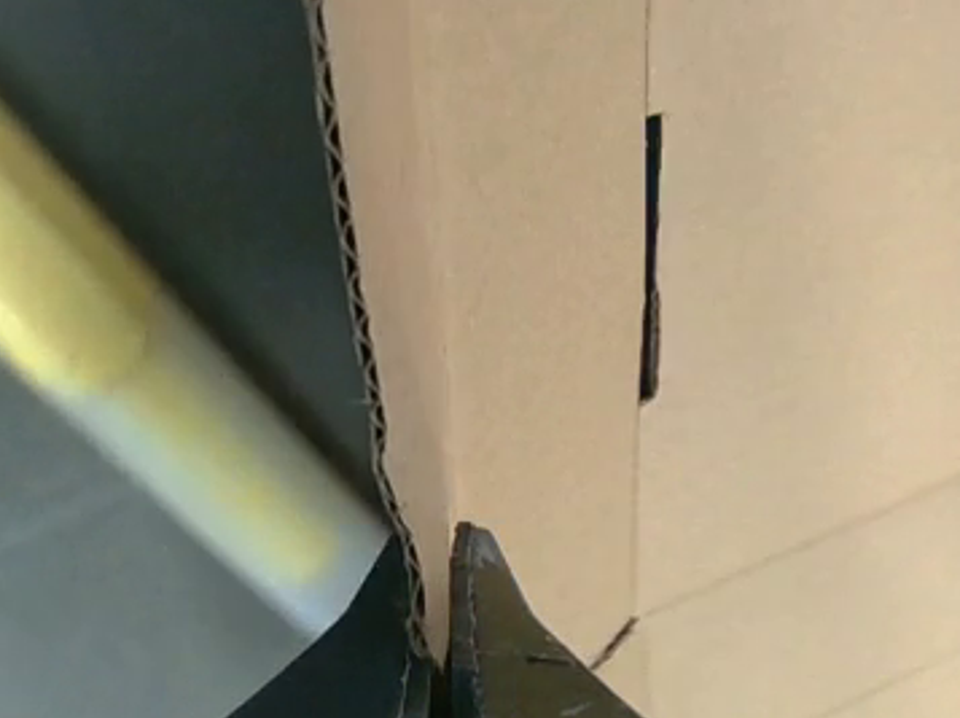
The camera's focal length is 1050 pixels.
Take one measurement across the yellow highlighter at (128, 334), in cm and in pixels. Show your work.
Physical span: about 2.3 cm
Endpoints: (57, 406), (168, 295)
Span in the image = sqrt((168 - 57)^2 + (406 - 295)^2) = 157 px
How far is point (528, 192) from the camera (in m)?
0.18
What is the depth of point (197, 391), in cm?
16.4
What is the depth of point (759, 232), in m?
0.21
